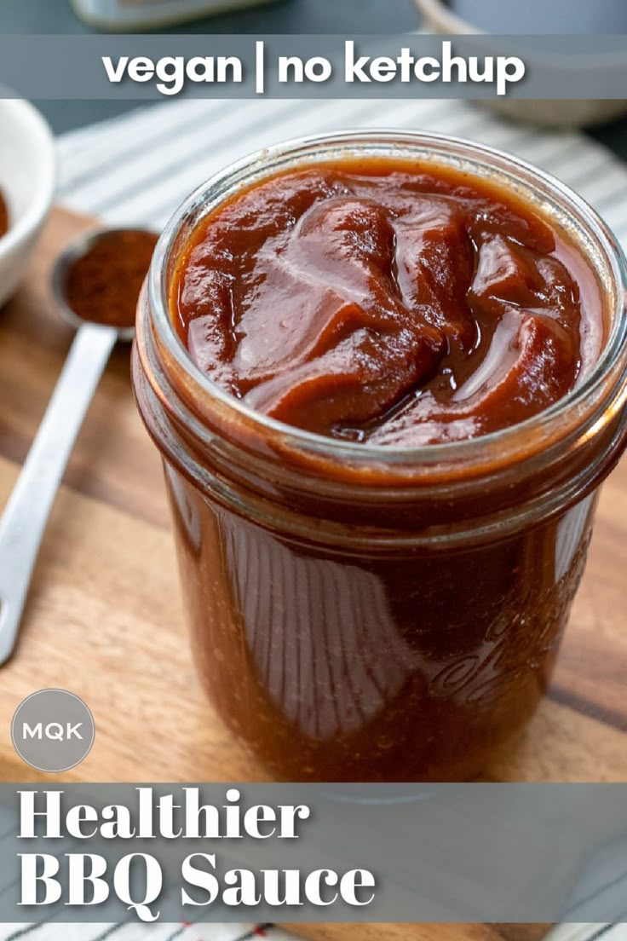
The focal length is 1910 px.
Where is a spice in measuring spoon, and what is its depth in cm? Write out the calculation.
Position in the image: (110, 277)
Edges: (83, 319), (140, 228)
Apparent size = sqrt((140 - 83)^2 + (319 - 228)^2) = 107 px
True size: about 2.6 cm
Distance = focal length * true size / apparent size = 1910 * 2.6 / 107 = 46.4 cm
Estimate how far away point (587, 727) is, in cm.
38.6
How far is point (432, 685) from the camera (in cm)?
34.5
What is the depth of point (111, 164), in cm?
52.8
